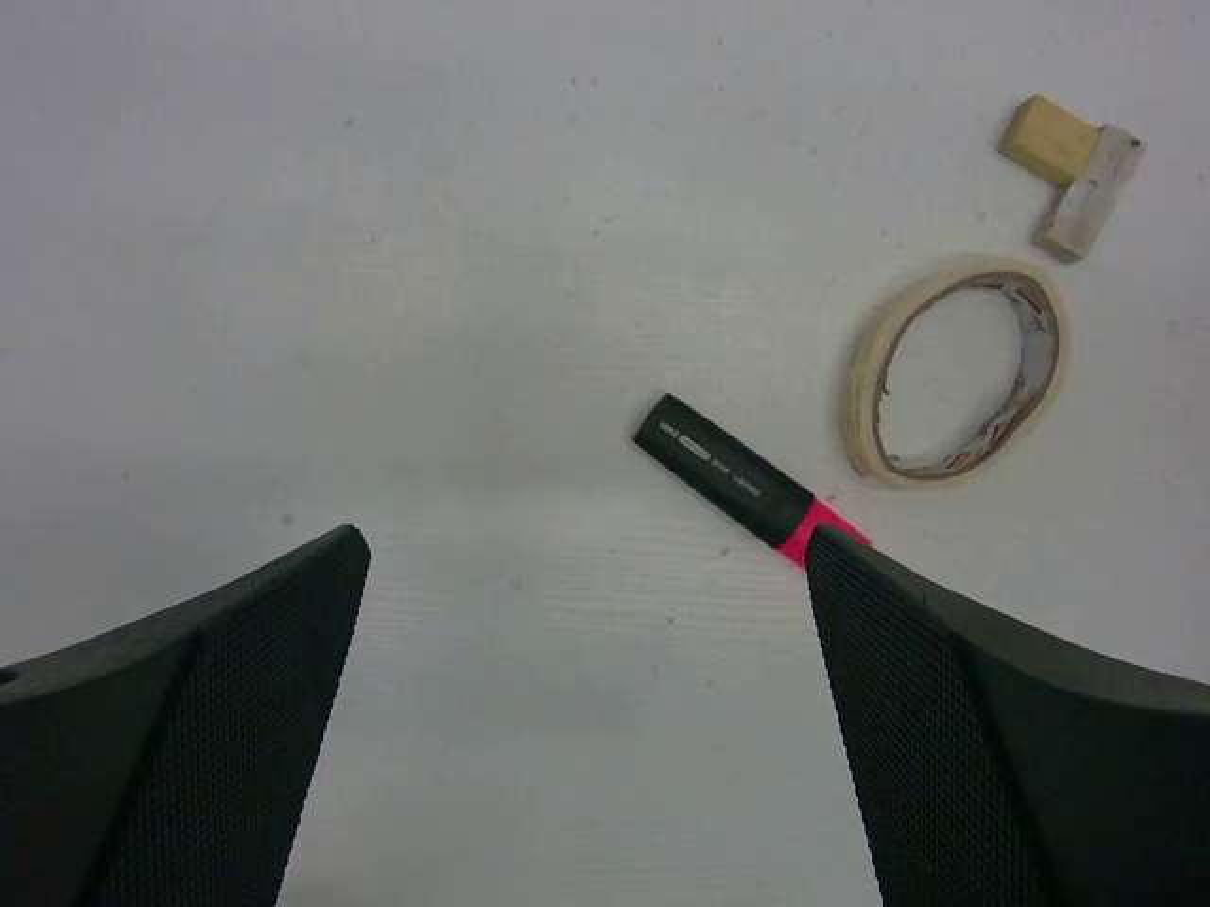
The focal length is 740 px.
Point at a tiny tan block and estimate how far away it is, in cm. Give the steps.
Pixel: (1052, 142)
Edges: (1011, 119), (1086, 163)
Apparent span = √((1086 − 1011)² + (163 − 119)²) = 87 px
True span ≈ 3.6 cm
Distance = focal length × true span ÷ apparent span = 740 × 3.6 ÷ 87 = 30.6 cm
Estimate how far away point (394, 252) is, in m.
0.28
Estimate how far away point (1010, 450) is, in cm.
30.4
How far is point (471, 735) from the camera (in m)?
0.30
